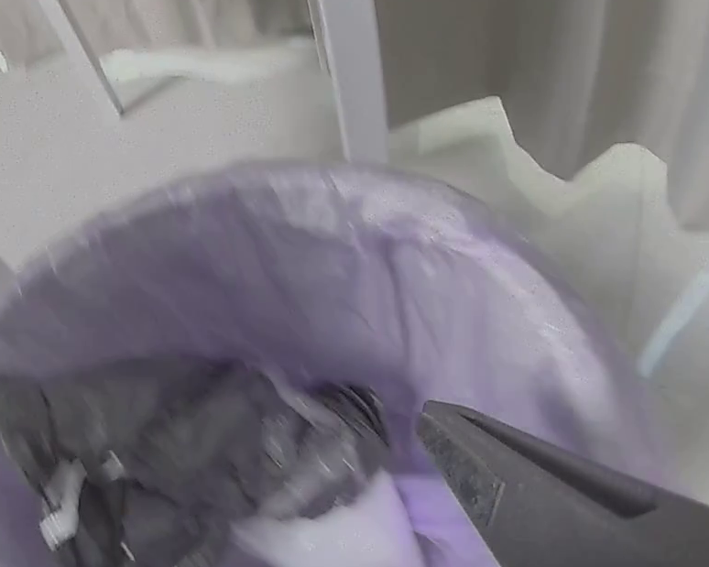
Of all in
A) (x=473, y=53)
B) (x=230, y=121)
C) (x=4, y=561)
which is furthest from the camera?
(x=230, y=121)

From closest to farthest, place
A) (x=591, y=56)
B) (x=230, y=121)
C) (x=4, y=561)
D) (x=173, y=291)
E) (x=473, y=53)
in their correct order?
(x=4, y=561) < (x=173, y=291) < (x=591, y=56) < (x=473, y=53) < (x=230, y=121)

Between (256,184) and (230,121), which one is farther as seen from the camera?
(230,121)

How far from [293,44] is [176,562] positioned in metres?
0.654

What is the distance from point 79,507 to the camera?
5.68 inches

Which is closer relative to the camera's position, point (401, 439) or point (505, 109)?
point (401, 439)

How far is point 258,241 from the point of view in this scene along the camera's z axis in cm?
20.6

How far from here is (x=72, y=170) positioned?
0.581 metres

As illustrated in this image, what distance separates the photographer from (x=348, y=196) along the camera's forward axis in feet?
0.589

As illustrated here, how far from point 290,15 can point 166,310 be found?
54.1 centimetres

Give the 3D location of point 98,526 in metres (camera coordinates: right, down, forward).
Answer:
(-0.084, 0.092, 0.149)

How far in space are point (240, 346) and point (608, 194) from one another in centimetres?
40.6

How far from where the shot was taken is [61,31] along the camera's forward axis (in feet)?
1.552

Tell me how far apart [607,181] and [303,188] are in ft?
1.368

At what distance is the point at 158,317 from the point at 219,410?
2.36 inches

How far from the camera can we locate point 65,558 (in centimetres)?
14.3

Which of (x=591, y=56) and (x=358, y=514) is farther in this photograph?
(x=591, y=56)

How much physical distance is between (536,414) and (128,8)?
2.526ft

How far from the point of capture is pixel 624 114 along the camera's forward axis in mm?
407

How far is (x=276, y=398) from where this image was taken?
218mm

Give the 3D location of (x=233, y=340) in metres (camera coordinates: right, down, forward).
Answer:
(-0.062, 0.031, 0.245)

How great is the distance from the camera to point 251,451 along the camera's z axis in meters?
0.194

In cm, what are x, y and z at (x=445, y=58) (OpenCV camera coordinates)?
(10.0, -21.5, 44.9)
